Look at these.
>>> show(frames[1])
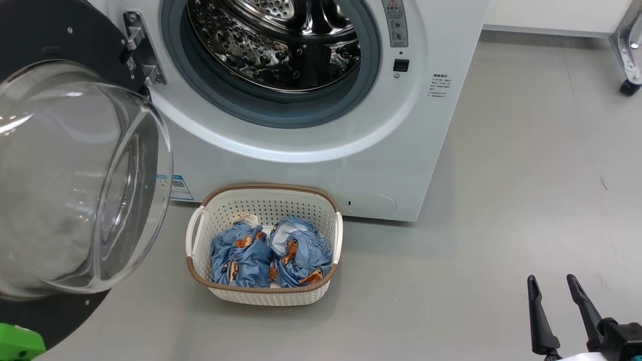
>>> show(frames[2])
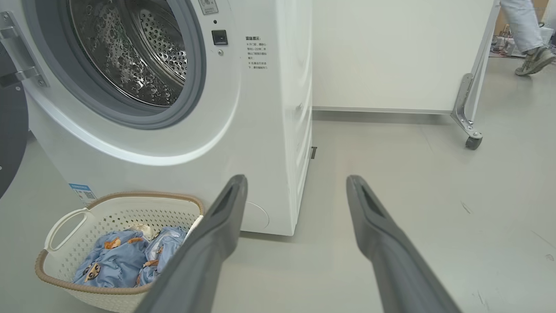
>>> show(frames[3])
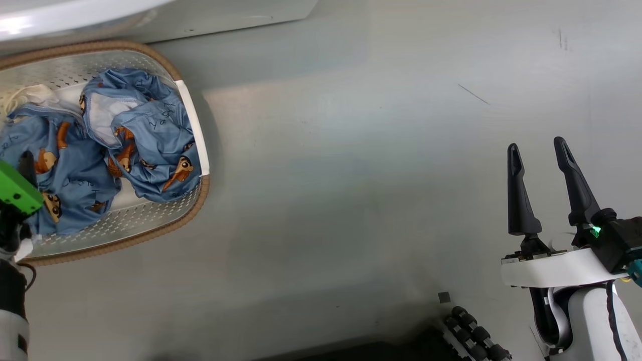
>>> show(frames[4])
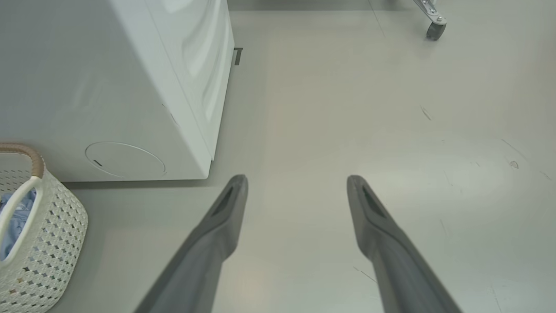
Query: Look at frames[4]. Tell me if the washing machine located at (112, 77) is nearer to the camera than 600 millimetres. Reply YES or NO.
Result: YES
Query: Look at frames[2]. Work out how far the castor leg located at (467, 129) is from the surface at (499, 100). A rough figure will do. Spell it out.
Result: five hundred fifty-two millimetres
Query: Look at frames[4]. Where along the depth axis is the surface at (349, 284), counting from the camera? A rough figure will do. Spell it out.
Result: three hundred forty-seven millimetres
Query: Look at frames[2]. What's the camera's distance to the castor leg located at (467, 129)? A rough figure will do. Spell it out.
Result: eight hundred seventy-two millimetres
